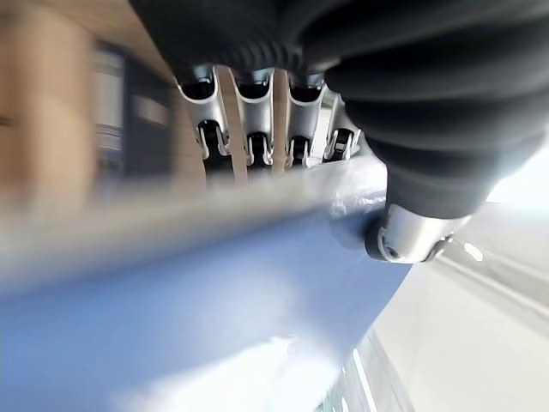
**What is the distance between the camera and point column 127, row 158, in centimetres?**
56.5 cm

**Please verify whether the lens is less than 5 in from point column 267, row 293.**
yes

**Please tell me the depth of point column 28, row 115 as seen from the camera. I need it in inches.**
16.3 in

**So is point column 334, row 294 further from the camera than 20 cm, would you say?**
no

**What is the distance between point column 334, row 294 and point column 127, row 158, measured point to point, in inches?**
23.0 in

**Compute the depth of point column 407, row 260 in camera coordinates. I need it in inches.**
4.1 in

